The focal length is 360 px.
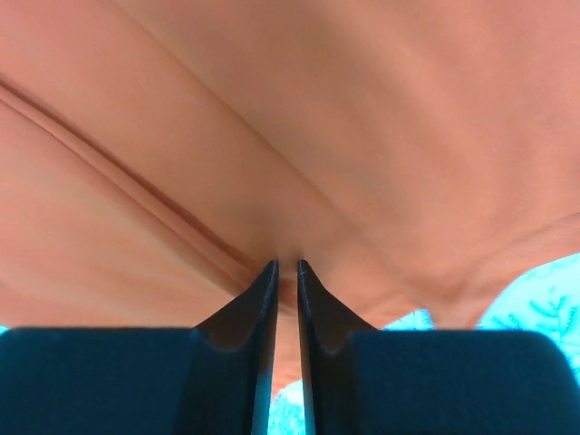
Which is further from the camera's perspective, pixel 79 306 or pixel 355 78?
pixel 79 306

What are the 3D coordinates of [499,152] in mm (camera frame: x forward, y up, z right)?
(128, 25, 76)

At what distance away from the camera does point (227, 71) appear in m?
0.107

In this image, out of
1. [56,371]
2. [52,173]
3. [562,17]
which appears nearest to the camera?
[56,371]

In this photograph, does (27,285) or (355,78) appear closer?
(355,78)

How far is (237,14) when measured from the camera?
9.7cm

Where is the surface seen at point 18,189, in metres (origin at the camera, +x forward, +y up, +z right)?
(0.125, 0.011, -0.097)

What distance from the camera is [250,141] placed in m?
0.122

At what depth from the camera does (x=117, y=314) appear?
0.166m

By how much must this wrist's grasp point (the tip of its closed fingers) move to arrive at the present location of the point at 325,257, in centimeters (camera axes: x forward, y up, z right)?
(0.2, 0.4, 1.6)

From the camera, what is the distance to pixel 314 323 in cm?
8.4

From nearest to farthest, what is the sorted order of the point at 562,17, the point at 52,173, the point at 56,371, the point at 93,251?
the point at 56,371
the point at 562,17
the point at 52,173
the point at 93,251

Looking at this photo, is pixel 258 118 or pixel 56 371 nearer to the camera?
pixel 56 371

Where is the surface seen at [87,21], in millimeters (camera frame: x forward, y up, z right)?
(96, 55, -56)

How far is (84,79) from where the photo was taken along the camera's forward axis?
0.345 ft

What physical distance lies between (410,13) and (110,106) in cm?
9.4

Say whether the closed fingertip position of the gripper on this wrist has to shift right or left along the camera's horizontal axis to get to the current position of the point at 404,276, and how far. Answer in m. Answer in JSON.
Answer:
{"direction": "right", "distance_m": 0.054}

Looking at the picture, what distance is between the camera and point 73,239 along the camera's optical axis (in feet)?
0.456

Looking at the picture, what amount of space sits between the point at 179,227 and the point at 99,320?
73 millimetres

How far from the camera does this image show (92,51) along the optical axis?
10.1 centimetres

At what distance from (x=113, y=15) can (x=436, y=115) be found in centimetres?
10.2

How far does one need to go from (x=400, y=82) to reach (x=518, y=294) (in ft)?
0.423

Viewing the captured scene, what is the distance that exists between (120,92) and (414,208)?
0.365 ft

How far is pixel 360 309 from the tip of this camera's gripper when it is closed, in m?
0.047

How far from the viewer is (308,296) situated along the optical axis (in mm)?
104

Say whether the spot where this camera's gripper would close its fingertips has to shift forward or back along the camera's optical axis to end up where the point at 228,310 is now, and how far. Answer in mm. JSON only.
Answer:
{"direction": "back", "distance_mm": 57}

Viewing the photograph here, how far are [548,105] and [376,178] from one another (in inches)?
2.38
